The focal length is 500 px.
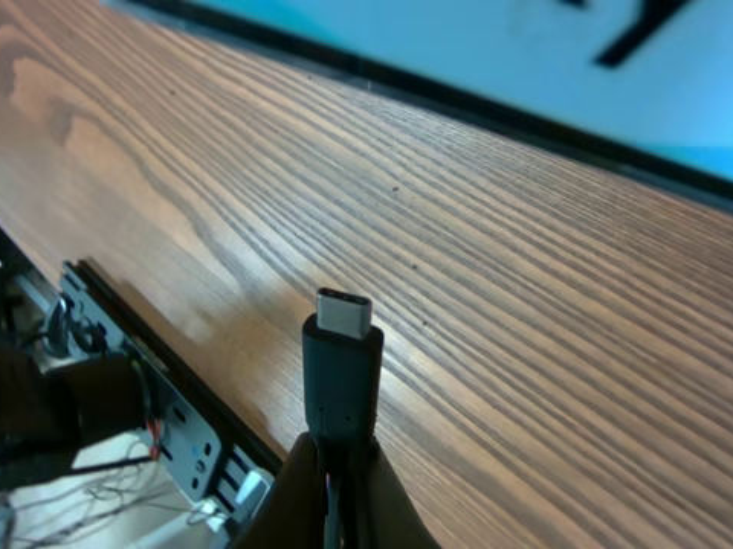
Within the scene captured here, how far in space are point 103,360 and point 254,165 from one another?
7.42 inches

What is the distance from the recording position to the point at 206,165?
0.346 metres

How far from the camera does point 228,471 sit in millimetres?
336

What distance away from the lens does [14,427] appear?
0.888 feet

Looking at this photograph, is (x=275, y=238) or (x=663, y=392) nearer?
(x=663, y=392)

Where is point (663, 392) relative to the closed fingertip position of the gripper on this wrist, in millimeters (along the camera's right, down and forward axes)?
(130, 15, 119)

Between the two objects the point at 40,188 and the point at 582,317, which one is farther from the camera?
the point at 40,188

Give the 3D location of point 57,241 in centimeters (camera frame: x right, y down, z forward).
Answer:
(-30.8, -3.3, 47.4)

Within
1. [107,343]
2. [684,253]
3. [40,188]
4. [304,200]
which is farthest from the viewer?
[40,188]

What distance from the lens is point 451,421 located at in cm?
26.7

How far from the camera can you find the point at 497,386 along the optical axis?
25.2 cm

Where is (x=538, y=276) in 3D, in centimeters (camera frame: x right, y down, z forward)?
(7.9, 0.1, 23.5)

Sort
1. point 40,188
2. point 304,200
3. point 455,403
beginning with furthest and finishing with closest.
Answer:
point 40,188 > point 304,200 > point 455,403

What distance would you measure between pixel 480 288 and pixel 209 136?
0.216m

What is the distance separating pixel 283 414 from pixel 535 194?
214 mm

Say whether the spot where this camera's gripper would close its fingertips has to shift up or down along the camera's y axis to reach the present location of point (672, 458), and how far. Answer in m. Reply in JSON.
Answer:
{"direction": "down", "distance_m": 0.043}

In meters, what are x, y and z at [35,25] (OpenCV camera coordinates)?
(-0.316, -0.239, 0.451)

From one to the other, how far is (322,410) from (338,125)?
228mm

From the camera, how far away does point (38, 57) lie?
1.488 feet

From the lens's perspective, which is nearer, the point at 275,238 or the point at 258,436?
the point at 275,238

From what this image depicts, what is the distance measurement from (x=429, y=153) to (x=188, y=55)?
0.670 feet

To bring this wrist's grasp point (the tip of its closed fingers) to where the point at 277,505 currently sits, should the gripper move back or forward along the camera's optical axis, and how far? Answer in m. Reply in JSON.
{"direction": "back", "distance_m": 0.031}

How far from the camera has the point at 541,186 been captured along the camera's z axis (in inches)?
9.04

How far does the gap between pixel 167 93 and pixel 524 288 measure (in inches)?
11.48

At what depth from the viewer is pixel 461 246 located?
0.253m

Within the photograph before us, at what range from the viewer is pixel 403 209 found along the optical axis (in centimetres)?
26.8

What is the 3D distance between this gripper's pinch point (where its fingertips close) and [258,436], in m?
0.276
